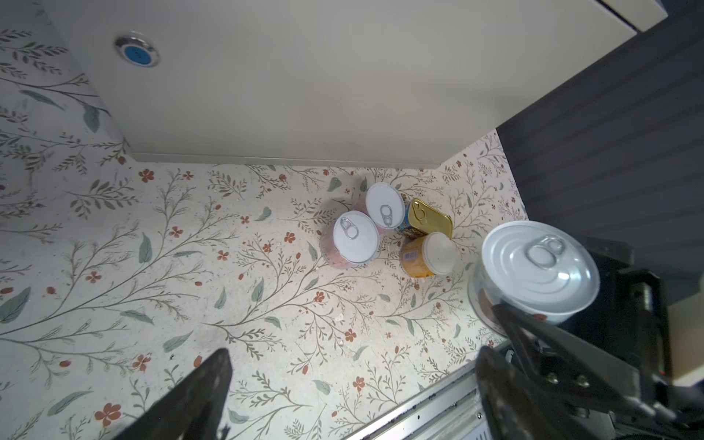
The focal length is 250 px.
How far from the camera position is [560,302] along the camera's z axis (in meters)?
0.171

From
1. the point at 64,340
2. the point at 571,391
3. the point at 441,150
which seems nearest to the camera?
the point at 571,391

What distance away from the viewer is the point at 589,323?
19.9 cm

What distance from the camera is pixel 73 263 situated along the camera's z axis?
0.269m

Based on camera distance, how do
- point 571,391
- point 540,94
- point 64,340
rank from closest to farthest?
point 571,391
point 64,340
point 540,94

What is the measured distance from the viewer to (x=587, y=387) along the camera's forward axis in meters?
0.159

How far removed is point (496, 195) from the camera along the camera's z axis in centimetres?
64.0

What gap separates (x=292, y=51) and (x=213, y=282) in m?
0.271

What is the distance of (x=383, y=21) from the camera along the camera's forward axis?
0.686ft

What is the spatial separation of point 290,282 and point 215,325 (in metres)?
0.104

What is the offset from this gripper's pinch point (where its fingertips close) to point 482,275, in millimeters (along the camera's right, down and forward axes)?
(106, -9, 105)

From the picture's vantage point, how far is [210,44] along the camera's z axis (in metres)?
0.198

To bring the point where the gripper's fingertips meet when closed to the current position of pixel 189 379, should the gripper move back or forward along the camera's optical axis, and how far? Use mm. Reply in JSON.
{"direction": "back", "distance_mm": 18}

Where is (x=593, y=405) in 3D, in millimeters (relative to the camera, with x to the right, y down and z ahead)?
(155, 111, 158)

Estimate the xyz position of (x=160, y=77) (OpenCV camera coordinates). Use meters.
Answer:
(-0.169, -0.117, 0.217)

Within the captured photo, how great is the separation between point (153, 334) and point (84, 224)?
141 mm

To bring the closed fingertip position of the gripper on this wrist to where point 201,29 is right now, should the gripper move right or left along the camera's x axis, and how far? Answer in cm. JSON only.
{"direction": "left", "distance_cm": 11.3}

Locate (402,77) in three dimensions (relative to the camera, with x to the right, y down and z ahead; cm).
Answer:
(5.6, -14.8, 27.5)

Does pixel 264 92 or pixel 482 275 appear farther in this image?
pixel 264 92

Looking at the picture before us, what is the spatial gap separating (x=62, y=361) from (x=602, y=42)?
0.665 m

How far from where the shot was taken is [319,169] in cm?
43.5

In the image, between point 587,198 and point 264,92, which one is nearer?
point 264,92

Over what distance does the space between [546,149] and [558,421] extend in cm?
81.7

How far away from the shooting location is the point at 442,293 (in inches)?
18.87

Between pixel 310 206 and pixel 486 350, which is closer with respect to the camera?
pixel 486 350

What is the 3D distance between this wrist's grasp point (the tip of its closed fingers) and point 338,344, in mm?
302

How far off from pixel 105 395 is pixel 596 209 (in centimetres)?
93.6
